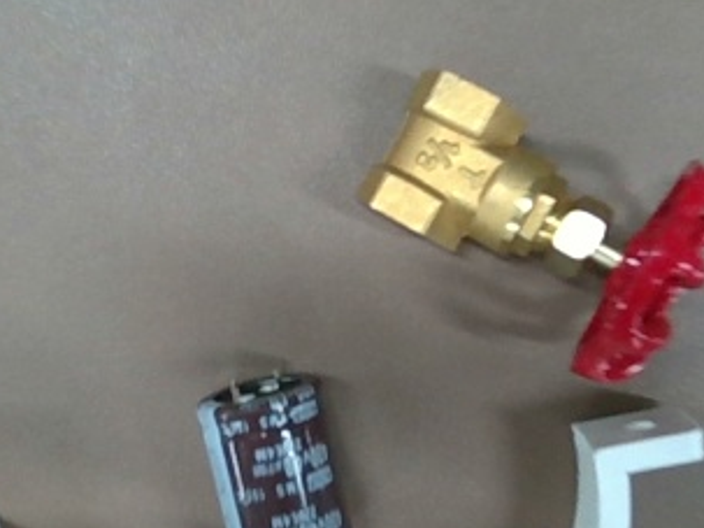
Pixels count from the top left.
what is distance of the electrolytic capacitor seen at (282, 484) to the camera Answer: 0.202m
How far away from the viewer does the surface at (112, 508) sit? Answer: 0.228m
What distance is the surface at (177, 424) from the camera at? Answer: 0.227m
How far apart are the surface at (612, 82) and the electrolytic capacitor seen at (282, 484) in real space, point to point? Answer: 0.123m
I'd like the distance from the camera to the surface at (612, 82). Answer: 0.222m
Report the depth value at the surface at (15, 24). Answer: 0.218m
